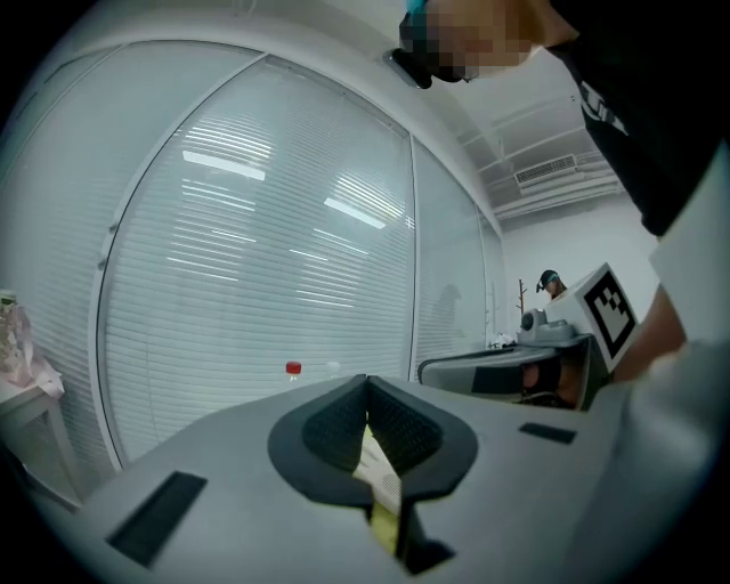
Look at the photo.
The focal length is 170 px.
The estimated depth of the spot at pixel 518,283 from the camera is 200 centimeters.
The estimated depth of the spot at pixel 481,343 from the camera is 135 centimeters.
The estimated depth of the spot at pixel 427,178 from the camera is 101 centimeters.
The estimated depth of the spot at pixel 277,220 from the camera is 49 centimeters.
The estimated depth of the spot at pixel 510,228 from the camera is 213 centimeters.
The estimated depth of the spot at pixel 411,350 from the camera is 78 centimeters.
